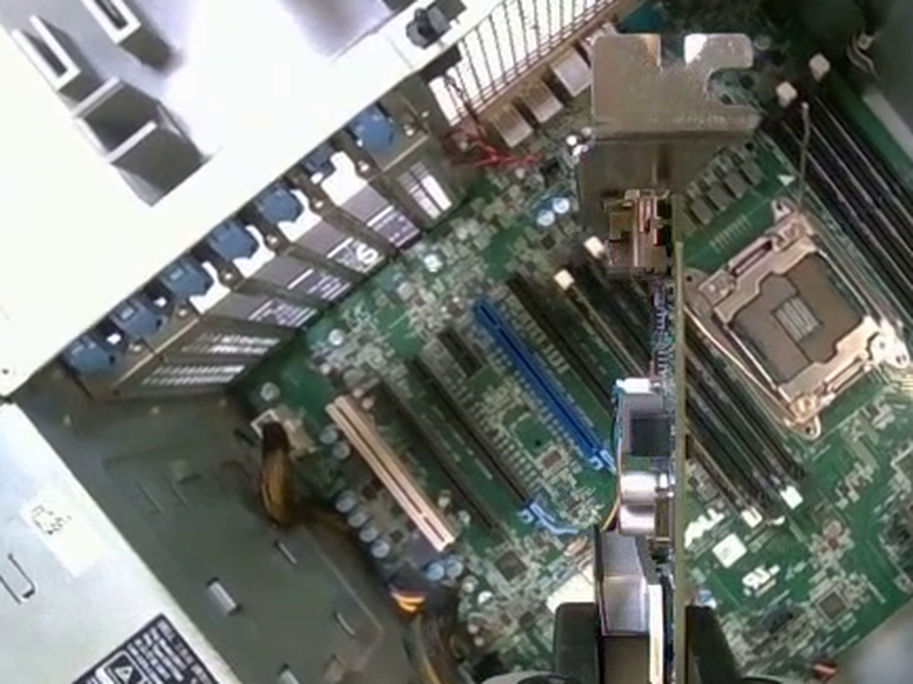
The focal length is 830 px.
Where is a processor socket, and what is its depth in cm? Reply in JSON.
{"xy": [783, 314], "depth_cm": 39.8}
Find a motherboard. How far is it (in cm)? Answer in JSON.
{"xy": [882, 409], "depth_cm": 40.1}
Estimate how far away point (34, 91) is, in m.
0.41
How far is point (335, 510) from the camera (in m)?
0.40
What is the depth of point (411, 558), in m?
0.39
